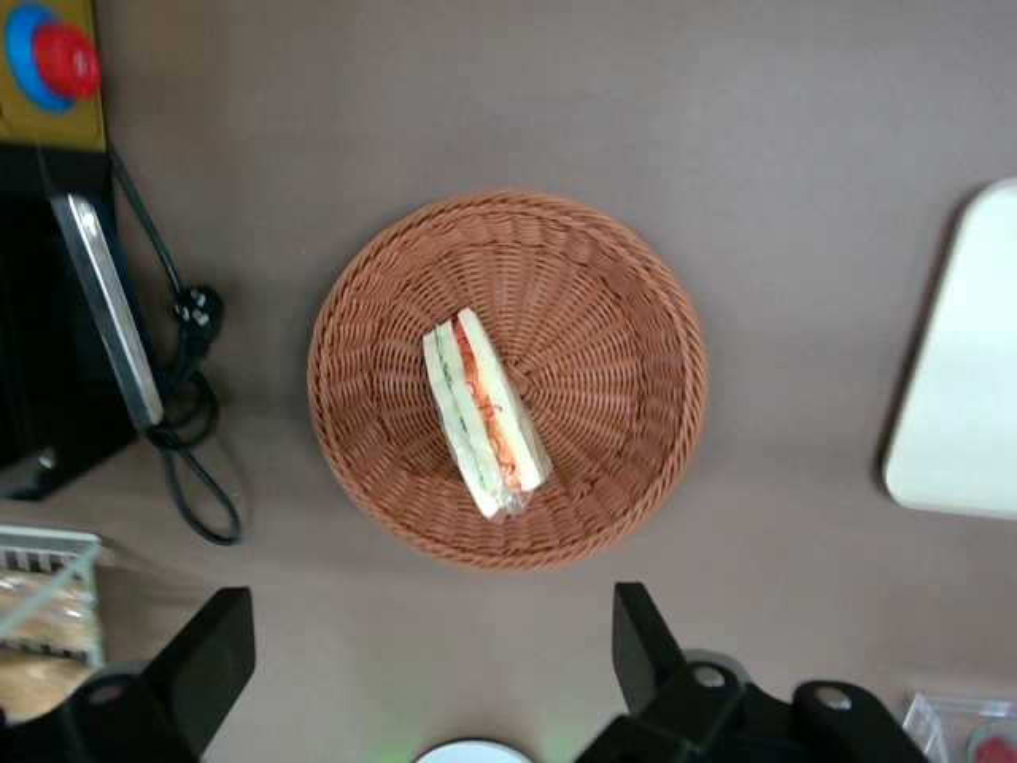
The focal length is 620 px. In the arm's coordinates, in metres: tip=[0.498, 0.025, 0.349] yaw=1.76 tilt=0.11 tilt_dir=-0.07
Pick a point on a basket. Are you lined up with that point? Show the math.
Basket: at (588, 318)
Going straight down, the gripper lands at: (506, 344)
Offset right in the image ~ 0.065 m
Offset up in the image ~ 0.019 m
Image right, in the arm's axes = (cos(yaw), sin(yaw)) = (cos(1.76), sin(1.76)) = (-0.188, 0.982)
Image up, in the arm's axes = (-sin(yaw), cos(yaw)) = (-0.982, -0.188)
Move = offset right * image right + offset up * image up = 0.065 * (-0.188, 0.982) + 0.019 * (-0.982, -0.188) = (-0.031, 0.060) m
New position = tip + move = (0.498, 0.025) + (-0.031, 0.060) = (0.467, 0.085) m
Length of the move = sqrt((-0.031)**2 + 0.060**2) = 0.068 m
Lined up (within 0.02 m)? 0.068 >= 0.02, so no
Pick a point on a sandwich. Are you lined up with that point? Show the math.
Sandwich: at (496, 445)
Going straight down, the gripper lands at: (506, 344)
Offset right in the image ~ -0.005 m
Offset up in the image ~ -0.051 m
Image right, in the arm's axes = (cos(yaw), sin(yaw)) = (cos(1.76), sin(1.76)) = (-0.188, 0.982)
Image up, in the arm's axes = (-sin(yaw), cos(yaw)) = (-0.982, -0.188)
Move = offset right * image right + offset up * image up = -0.005 * (-0.188, 0.982) + (-0.051) * (-0.982, -0.188) = (0.051, 0.005) m
New position = tip + move = (0.498, 0.025) + (0.051, 0.005) = (0.549, 0.030) m
Length of the move = sqrt(0.051**2 + 0.005**2) = 0.051 m
Lined up (within 0.02 m)? 0.051 >= 0.02, so no
